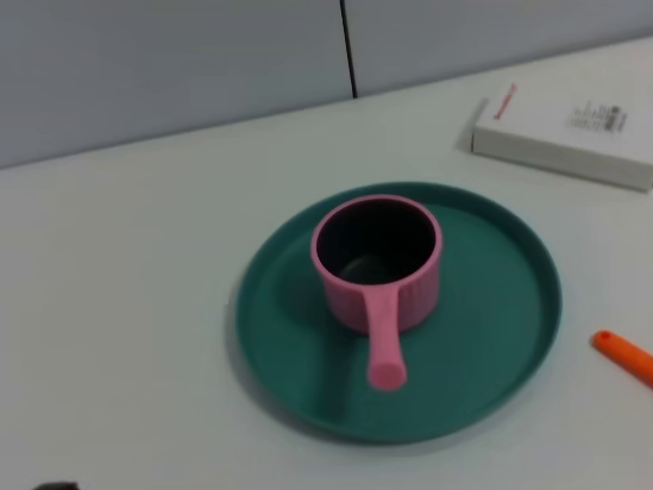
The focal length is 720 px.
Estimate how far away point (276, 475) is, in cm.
44.3
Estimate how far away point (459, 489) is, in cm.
42.7
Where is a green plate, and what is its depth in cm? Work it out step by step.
Pixel: (488, 335)
Edges: (237, 312), (560, 312)
Size in the image = 560 − 237 = 323 px
Actual size ≈ 22.5 cm
Distance from the camera = focal length × actual size ÷ size in the image = 720 × 22.5 ÷ 323 = 50.2 cm
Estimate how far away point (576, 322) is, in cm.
50.1
